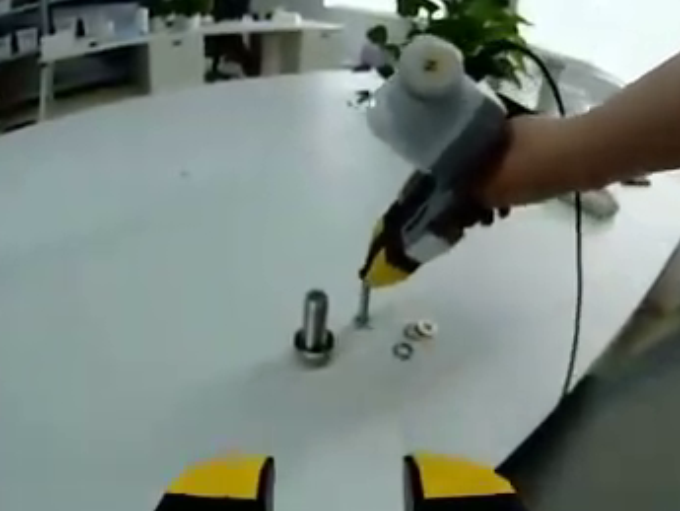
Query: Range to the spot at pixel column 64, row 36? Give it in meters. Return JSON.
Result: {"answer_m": 2.053}
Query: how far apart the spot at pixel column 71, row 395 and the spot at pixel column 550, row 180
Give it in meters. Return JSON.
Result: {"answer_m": 0.404}
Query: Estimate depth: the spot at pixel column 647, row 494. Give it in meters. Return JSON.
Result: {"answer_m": 0.239}
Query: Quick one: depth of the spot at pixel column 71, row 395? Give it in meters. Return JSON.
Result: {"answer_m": 0.292}
